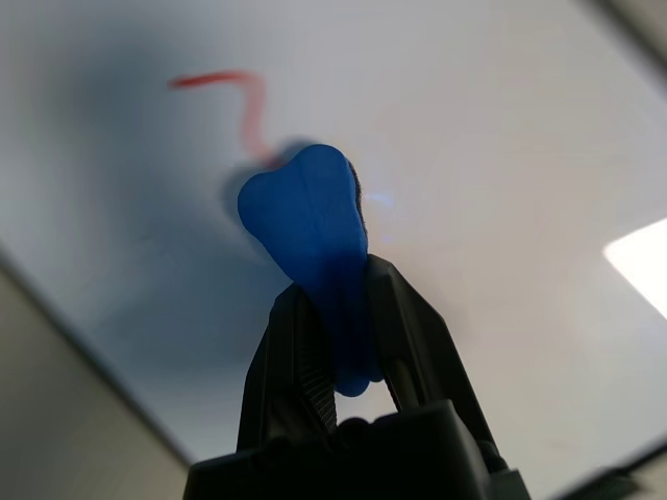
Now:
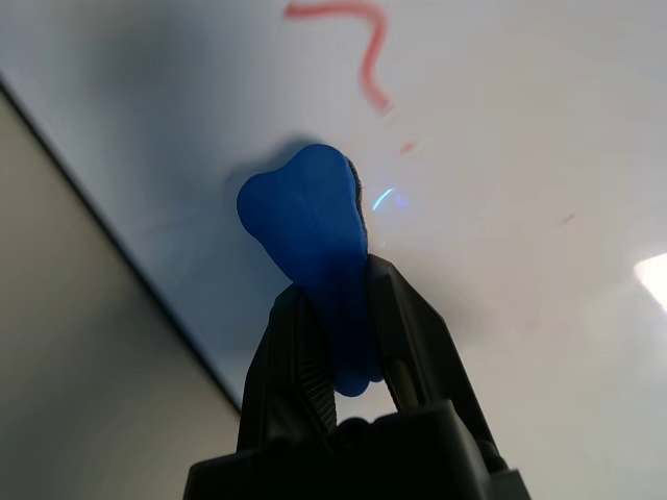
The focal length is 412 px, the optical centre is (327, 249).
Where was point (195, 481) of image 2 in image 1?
on the gripper
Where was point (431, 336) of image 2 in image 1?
on the gripper
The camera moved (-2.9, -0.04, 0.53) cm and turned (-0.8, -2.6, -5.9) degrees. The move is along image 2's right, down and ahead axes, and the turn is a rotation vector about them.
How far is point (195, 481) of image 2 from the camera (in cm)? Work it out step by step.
Same point in image 1: it moves with the camera, so can't triangulate
Estimated depth ≈ 7.2 cm
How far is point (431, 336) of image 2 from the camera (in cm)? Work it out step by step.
Same point in image 1: it moves with the camera, so can't triangulate
Estimated depth ≈ 9.5 cm
